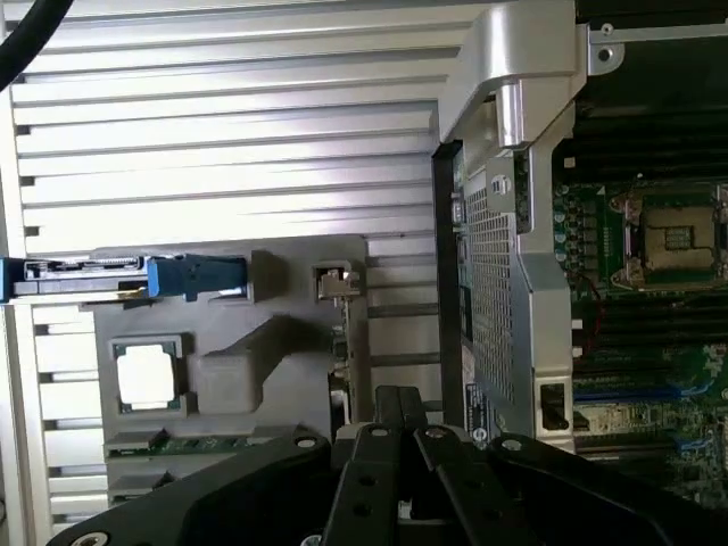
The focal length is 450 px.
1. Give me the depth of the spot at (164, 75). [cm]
35.0 cm.
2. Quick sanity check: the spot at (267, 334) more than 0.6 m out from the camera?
No.
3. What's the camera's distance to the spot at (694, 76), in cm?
25.9 cm.
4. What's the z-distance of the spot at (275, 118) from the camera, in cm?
35.2 cm.
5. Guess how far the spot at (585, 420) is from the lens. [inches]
13.3 in.
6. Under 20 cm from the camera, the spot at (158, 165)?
No.
